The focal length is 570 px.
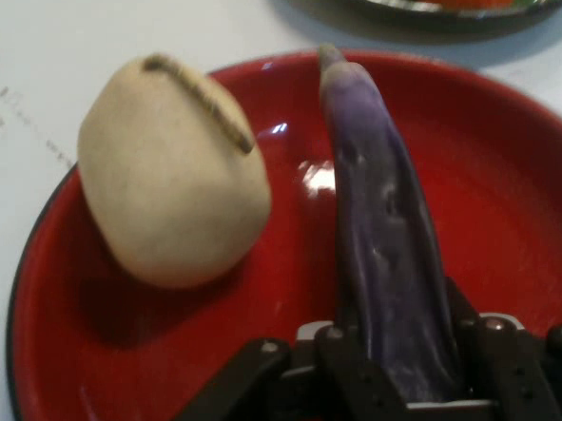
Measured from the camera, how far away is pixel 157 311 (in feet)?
0.772

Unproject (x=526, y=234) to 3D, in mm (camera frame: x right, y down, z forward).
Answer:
(108, 10, 253)

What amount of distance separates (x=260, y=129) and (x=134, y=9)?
148 millimetres

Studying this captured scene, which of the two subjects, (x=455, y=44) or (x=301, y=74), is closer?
(x=301, y=74)

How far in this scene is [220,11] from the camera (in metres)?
0.372

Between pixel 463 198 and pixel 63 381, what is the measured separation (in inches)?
7.29

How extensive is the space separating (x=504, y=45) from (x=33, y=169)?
0.898 ft

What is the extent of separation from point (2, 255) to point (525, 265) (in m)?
0.227

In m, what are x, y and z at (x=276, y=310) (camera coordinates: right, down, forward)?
(-0.002, 0.041, 0.235)

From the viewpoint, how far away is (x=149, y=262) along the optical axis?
0.201 metres

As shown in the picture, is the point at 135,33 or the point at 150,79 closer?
the point at 150,79

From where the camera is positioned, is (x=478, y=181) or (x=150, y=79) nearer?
(x=150, y=79)

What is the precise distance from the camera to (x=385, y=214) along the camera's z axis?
0.582ft

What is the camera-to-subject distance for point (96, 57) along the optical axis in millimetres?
344

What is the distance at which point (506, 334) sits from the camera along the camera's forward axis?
5.04 inches

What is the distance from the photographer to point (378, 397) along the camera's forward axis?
4.26 inches

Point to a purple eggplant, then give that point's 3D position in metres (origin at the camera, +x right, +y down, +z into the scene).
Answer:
[390, 263], at (0.033, 0.016, 0.171)

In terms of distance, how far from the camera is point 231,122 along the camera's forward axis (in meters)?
0.187
